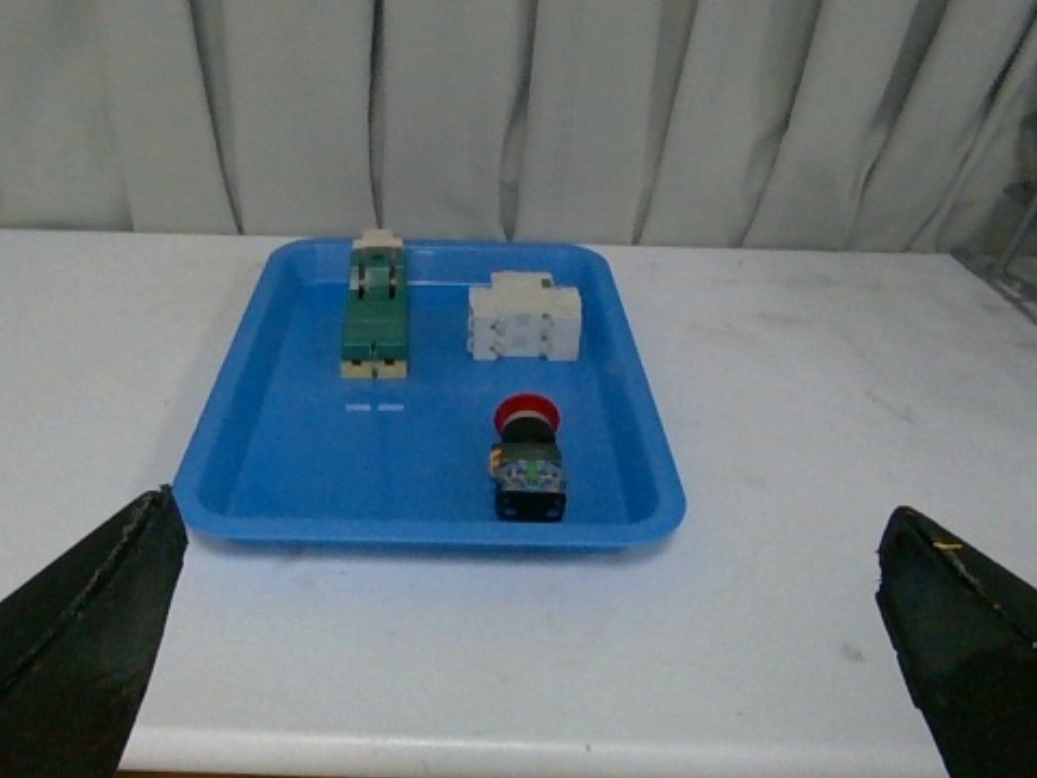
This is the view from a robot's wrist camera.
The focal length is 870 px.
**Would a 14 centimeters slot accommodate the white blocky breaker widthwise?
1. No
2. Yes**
2

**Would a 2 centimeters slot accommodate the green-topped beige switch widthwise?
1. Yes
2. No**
2

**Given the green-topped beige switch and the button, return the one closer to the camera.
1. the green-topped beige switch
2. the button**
2

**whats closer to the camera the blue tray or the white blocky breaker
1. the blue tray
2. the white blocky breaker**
1

